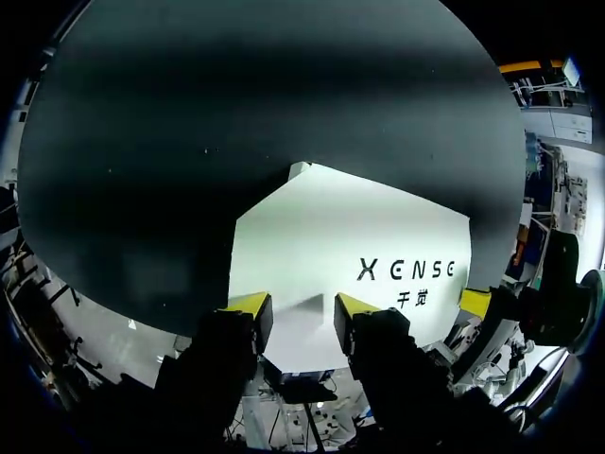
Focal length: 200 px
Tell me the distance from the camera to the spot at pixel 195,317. 15.9 centimeters
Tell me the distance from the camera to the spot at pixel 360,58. 14.2 centimeters
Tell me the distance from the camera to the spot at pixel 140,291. 14.0 centimeters
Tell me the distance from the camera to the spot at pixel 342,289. 11.8 centimeters
